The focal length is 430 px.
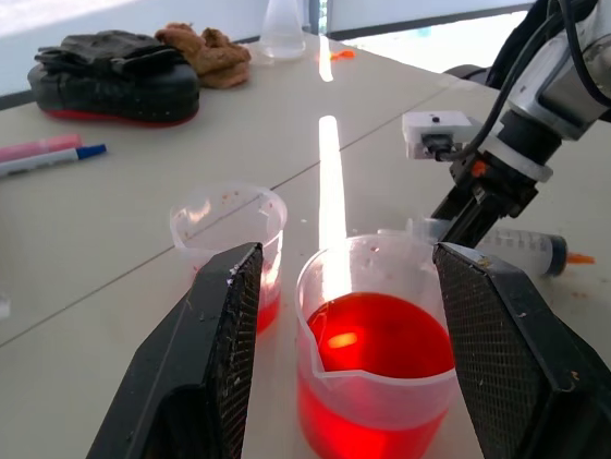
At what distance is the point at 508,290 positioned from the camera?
7.3cm

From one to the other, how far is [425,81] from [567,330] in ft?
2.454

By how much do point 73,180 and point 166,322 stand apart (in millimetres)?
442

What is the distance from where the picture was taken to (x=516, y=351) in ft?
0.215

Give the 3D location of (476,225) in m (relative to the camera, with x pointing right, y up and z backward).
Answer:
(0.127, 0.003, -0.320)

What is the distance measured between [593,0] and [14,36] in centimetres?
84.3

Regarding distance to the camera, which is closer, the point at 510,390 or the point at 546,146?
the point at 510,390

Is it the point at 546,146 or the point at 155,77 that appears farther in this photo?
the point at 155,77

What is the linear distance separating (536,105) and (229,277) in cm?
28.3

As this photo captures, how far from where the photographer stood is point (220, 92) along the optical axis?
64.8cm

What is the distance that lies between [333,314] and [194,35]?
20.92 inches

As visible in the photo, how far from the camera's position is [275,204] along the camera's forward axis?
0.300 meters

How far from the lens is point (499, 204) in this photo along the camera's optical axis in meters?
0.309

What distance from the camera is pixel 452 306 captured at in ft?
0.310

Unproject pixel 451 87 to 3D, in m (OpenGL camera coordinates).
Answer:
(0.248, 0.242, -0.726)

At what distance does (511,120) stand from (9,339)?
383 millimetres

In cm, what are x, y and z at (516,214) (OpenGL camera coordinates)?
(15.7, 1.1, -31.9)

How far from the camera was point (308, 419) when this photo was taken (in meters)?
0.238

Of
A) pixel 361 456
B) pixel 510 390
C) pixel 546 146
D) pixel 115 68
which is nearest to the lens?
pixel 510 390

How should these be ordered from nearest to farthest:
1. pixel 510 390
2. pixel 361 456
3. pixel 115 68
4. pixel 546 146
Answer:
1. pixel 510 390
2. pixel 361 456
3. pixel 546 146
4. pixel 115 68

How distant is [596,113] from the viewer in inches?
10.92

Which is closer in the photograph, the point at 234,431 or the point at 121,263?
the point at 234,431

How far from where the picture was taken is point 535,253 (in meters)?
0.343
